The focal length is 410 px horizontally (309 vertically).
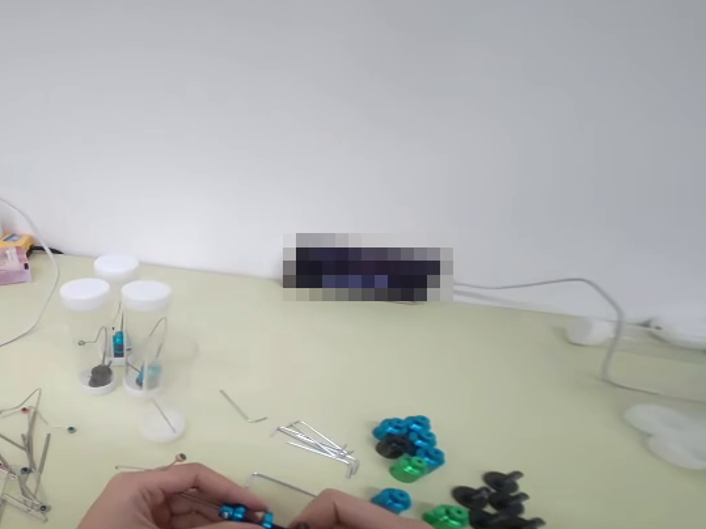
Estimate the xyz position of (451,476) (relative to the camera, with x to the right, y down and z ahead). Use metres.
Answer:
(0.073, 0.199, 0.328)

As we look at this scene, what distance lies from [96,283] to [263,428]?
200 millimetres

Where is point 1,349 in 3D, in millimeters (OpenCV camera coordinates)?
(-303, 92, 292)

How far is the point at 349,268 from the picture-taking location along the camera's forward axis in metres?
0.616

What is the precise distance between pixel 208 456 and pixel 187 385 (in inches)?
3.37

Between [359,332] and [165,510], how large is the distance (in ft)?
1.079

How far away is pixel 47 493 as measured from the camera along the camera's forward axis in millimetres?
188

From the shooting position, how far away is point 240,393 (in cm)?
34.2

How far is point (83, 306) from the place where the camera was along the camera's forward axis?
0.749ft

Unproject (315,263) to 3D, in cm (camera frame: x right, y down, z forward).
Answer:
(-4.3, -0.4, 59.9)

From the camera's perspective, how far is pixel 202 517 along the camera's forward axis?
199mm

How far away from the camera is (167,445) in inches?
10.33

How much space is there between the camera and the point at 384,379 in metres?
0.419

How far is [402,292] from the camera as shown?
0.636 meters

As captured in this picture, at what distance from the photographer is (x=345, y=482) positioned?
11.30 inches
